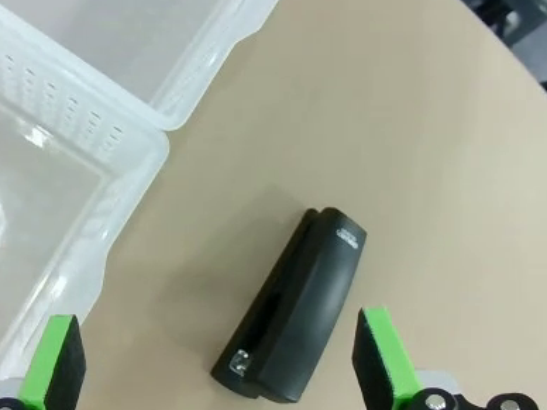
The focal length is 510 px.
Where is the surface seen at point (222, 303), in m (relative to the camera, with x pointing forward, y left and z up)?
(0.294, 0.029, -0.058)

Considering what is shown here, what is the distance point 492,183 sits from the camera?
400 millimetres

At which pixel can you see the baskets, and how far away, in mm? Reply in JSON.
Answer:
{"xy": [130, 157], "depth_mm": 236}

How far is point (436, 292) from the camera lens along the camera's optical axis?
1.188ft

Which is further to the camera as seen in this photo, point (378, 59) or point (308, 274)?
point (378, 59)

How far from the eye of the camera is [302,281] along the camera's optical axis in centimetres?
27.3

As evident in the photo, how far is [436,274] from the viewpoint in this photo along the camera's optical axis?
1.192 ft

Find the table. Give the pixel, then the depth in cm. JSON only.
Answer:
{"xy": [437, 112], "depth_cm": 38.1}

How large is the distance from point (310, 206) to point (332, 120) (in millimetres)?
61

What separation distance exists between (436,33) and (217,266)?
0.262m

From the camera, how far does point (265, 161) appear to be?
0.316 metres

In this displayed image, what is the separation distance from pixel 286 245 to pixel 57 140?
15.0 centimetres

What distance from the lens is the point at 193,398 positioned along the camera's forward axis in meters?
0.281

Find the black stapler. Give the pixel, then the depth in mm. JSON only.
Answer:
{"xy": [295, 306], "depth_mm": 264}

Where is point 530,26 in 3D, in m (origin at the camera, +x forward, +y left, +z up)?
(1.368, -0.800, 0.527)

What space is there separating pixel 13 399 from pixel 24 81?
0.170 metres

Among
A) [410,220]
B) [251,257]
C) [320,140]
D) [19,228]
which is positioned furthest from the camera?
[410,220]

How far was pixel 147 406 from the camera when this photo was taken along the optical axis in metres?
0.269

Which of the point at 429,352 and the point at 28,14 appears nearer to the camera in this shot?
the point at 28,14

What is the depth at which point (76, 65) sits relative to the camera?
20.0 cm
